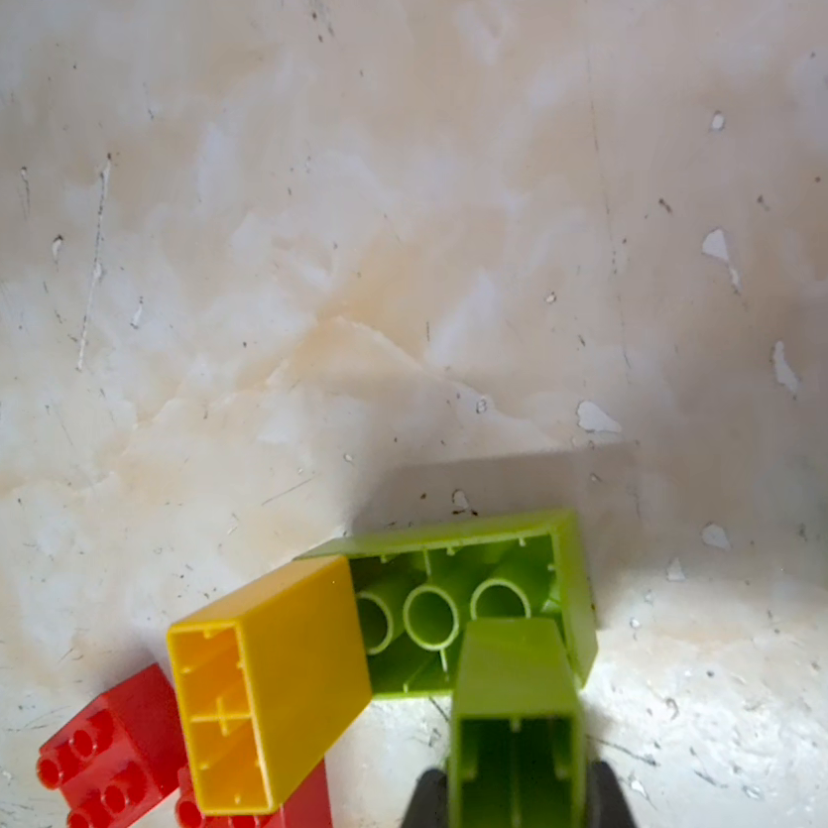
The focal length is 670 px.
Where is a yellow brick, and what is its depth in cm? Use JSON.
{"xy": [269, 651], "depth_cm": 11.6}
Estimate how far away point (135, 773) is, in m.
0.18
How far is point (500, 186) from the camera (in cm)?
15.5
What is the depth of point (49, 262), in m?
0.20
